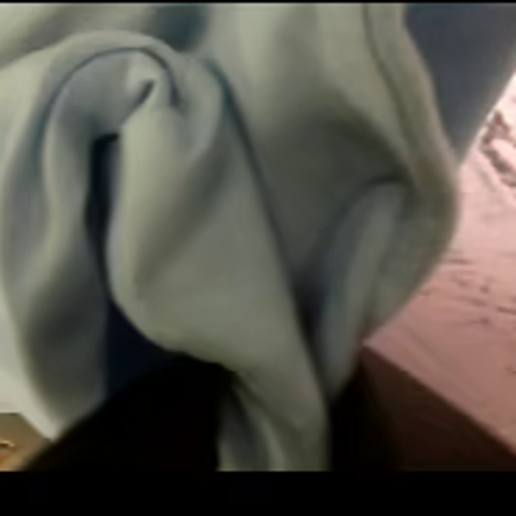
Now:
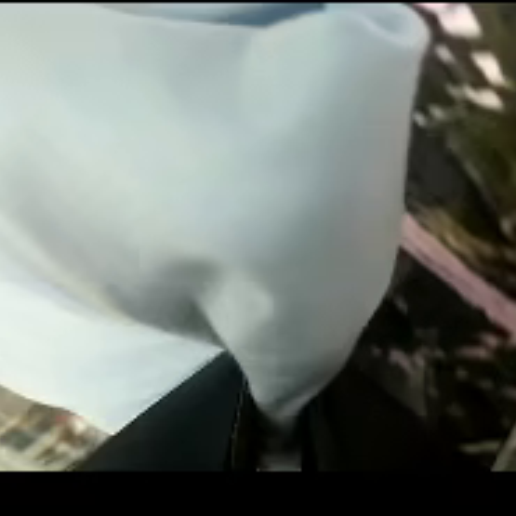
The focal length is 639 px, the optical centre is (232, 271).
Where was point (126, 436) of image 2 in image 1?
on the gripper
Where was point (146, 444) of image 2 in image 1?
on the gripper
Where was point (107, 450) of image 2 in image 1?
on the gripper
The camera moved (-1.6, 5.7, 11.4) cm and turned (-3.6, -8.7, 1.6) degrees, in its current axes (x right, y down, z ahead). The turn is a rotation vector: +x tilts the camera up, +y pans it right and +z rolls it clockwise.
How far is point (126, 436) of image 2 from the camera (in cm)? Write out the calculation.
In image 1: it moves with the camera, so can't triangulate
Depth by eye: about 11.4 cm
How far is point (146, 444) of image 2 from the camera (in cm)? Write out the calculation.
In image 1: it moves with the camera, so can't triangulate
Depth by eye: about 11.0 cm
